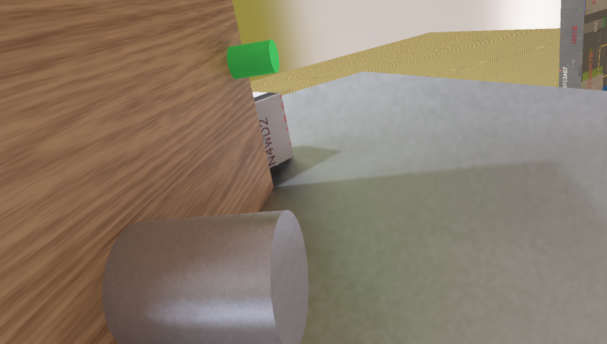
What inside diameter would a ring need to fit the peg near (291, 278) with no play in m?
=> roughly 0.037 m
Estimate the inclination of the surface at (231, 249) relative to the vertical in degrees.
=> roughly 58°
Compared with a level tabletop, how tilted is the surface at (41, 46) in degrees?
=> roughly 90°
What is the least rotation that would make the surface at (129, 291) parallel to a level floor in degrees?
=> roughly 59°
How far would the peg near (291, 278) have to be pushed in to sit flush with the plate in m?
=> roughly 0.045 m
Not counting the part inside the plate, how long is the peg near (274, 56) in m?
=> roughly 0.021 m
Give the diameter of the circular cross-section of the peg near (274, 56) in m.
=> roughly 0.016 m
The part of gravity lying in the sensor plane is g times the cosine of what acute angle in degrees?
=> roughly 21°
